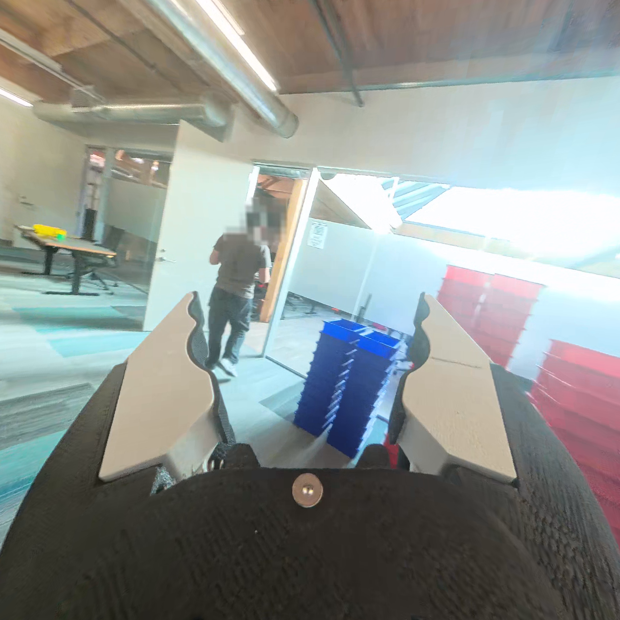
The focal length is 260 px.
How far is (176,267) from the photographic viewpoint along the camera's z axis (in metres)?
3.122

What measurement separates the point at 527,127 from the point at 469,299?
1.595 m

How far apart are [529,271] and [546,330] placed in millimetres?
495

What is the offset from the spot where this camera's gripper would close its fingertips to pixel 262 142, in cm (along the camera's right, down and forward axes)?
(-61.2, -212.1, 316.9)

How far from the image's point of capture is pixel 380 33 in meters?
2.359

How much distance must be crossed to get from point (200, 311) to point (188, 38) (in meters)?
2.947

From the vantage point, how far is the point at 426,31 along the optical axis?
221.7cm

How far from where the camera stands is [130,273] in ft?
16.258

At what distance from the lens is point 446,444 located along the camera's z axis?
61mm

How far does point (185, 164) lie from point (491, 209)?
3.148 metres

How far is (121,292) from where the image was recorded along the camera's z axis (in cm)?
431.5

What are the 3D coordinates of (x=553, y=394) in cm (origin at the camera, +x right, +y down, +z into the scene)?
(116.9, 40.6, 124.6)

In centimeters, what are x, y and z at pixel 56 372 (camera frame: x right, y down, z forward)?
(-192.3, 47.4, 197.5)

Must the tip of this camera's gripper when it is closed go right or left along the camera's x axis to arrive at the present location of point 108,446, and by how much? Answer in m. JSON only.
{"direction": "left", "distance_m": 0.047}

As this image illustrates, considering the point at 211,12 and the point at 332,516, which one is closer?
the point at 332,516

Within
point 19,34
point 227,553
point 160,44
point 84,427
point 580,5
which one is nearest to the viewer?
point 227,553

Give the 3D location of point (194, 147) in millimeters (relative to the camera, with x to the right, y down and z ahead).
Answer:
(-1274, -1789, 2862)

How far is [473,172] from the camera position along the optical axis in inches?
88.52

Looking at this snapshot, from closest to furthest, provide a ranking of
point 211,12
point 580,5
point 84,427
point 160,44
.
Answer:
point 84,427
point 211,12
point 580,5
point 160,44

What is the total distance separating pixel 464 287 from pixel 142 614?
78.14 inches

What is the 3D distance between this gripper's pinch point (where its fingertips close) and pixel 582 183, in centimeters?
283.4

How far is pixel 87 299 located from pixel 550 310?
5.222 meters

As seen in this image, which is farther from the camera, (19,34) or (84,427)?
(19,34)

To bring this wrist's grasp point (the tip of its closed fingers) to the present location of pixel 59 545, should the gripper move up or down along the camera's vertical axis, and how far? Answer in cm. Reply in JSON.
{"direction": "down", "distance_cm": 5.6}

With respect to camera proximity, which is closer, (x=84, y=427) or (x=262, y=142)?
(x=84, y=427)

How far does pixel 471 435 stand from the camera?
6.3cm

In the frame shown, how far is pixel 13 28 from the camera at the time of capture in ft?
12.802
